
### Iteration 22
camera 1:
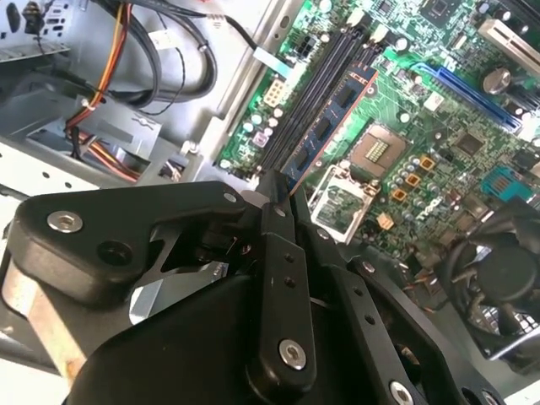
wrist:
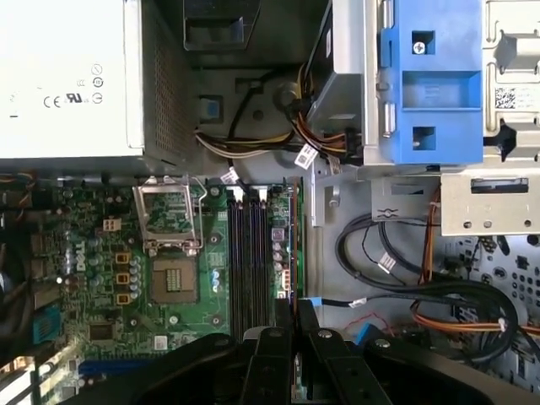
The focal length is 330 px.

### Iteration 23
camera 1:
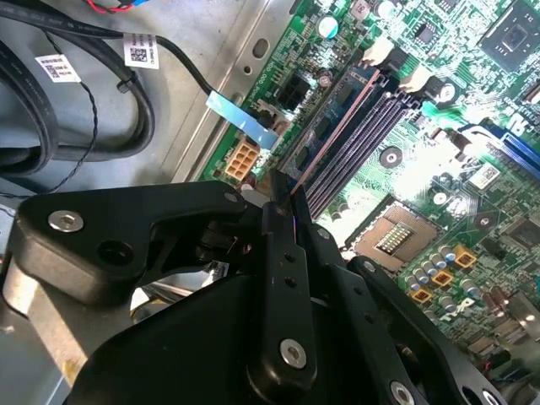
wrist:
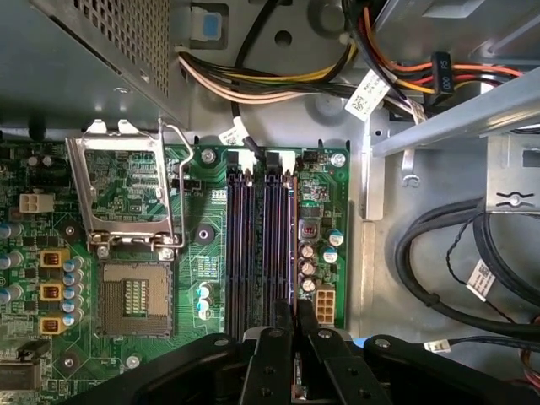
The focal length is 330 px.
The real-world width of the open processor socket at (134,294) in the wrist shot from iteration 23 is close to 41 millimetres.
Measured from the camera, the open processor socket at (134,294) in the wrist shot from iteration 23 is 185 millimetres away.
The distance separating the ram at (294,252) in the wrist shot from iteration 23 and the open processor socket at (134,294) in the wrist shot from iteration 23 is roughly 93 millimetres.
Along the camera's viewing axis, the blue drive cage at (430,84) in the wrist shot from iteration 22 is 154 millimetres out.
